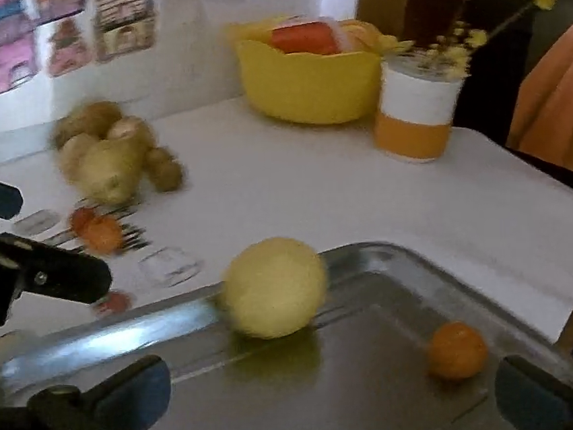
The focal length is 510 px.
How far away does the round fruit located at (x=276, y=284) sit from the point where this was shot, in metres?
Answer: 0.264
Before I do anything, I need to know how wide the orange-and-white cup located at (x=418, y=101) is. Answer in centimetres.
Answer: 7.7
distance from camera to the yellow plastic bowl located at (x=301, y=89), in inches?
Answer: 20.1
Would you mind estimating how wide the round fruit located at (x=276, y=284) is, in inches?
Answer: 2.3
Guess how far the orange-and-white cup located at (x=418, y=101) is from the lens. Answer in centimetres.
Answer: 47.6
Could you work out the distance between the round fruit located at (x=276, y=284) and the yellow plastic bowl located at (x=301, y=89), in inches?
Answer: 12.0
